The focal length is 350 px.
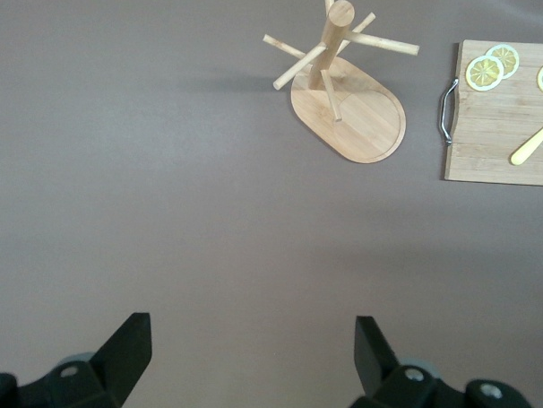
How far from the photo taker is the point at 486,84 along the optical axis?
58.6 cm

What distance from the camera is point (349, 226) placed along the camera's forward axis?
63.9cm

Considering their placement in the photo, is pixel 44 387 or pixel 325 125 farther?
pixel 325 125

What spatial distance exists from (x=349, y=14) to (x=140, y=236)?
1.704ft

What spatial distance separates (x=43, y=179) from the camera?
2.125 feet

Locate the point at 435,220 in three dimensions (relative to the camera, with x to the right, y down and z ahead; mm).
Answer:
(302, 30, 632)

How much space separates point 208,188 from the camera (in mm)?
640

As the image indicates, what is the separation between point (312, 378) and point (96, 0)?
80.3cm

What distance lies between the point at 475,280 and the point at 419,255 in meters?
0.117

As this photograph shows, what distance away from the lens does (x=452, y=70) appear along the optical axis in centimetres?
60.1

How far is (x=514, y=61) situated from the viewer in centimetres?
58.0

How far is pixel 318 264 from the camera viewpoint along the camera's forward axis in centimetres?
64.9

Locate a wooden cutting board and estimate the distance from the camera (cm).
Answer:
[505, 127], 59.5 cm

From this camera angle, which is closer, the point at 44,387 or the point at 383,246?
the point at 44,387

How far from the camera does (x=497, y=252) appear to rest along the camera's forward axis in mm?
635

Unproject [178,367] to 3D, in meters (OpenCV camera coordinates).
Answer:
(-0.183, 0.322, 0.683)

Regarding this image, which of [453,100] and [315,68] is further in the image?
[453,100]

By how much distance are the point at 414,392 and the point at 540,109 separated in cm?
68.6
